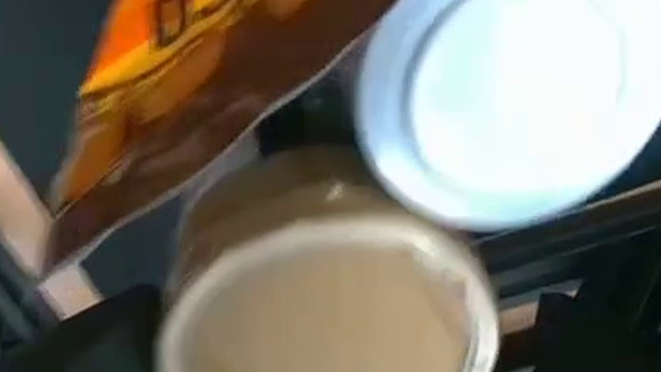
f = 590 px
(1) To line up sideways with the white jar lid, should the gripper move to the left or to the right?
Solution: right
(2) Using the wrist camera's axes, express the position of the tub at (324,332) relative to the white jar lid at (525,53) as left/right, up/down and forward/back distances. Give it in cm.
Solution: left by 2.8 centimetres / down by 4.5 centimetres / forward by 2.4 centimetres
